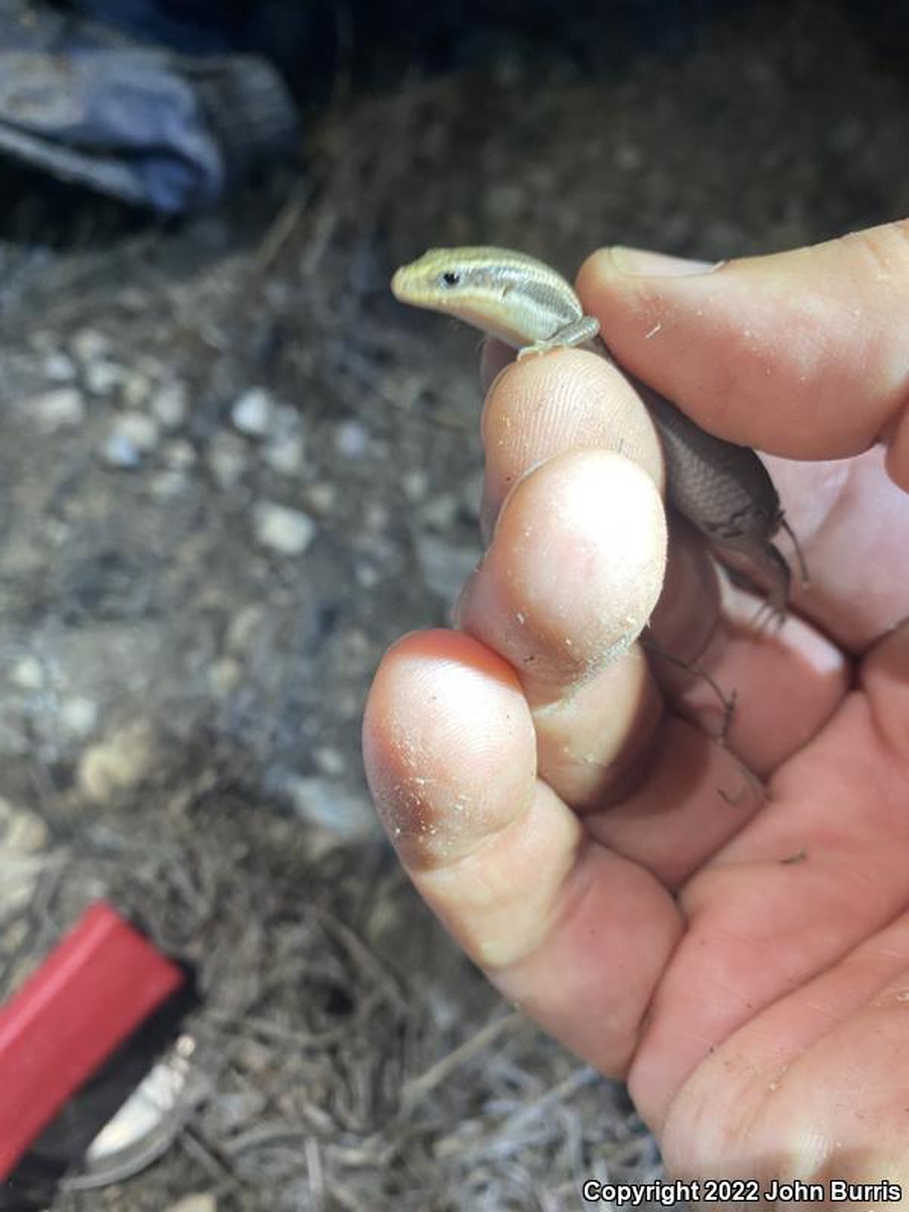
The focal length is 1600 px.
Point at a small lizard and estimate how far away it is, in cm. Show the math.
Location: (561, 323)
Opposite edges: (431, 250), (803, 565)
Span in the image = sqrt((803 - 431)^2 + (565 - 250)^2) = 487 px
Real span: about 4.9 cm
Depth = focal length * real span / span in the image = 1600 * 4.9 / 487 = 16.1 cm
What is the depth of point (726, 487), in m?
0.158
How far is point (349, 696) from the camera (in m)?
0.210
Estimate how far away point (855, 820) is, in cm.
15.8
